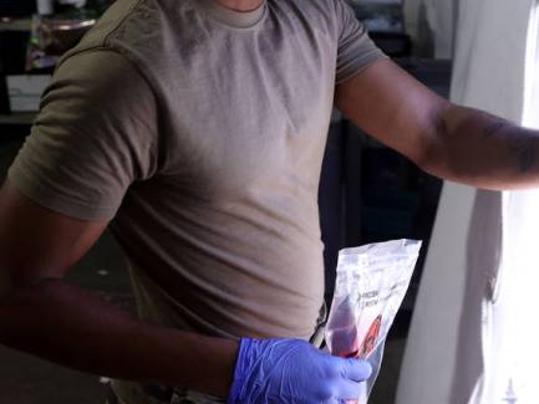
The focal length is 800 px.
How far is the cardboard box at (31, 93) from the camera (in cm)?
461.3
